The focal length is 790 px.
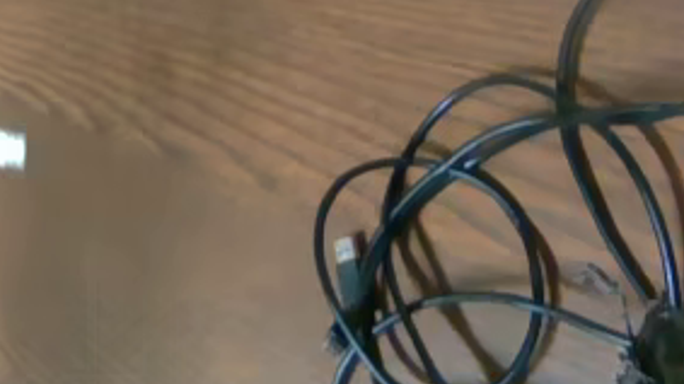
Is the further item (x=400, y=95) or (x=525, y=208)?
(x=400, y=95)

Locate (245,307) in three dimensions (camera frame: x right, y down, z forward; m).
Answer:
(-0.055, 0.064, 0.442)

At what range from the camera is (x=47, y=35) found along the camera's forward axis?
60.3 cm

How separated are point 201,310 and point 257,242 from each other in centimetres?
5.3

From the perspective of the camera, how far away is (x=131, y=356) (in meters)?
0.48

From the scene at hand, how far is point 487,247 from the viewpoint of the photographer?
0.38 m

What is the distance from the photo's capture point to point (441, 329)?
1.246 feet

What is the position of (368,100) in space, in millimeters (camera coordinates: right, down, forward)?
(13, -50, 424)

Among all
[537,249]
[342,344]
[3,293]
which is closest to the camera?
[537,249]

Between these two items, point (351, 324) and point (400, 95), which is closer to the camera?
point (351, 324)

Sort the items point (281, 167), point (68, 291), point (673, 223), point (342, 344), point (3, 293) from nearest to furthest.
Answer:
point (673, 223) < point (342, 344) < point (281, 167) < point (68, 291) < point (3, 293)

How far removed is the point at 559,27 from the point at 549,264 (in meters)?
0.11

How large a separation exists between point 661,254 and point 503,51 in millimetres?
115

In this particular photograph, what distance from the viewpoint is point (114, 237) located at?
1.674ft

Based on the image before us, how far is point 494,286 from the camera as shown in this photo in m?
0.37

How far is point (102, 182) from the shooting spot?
530mm

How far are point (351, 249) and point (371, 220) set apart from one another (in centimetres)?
1.8

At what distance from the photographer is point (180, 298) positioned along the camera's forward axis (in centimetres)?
46.9

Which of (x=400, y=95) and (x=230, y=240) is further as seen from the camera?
(x=230, y=240)

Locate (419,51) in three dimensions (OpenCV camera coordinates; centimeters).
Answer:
(3.9, -7.3, 41.3)

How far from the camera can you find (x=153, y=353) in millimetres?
472

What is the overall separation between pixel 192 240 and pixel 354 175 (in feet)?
0.43

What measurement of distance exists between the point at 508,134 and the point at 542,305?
8.0 centimetres
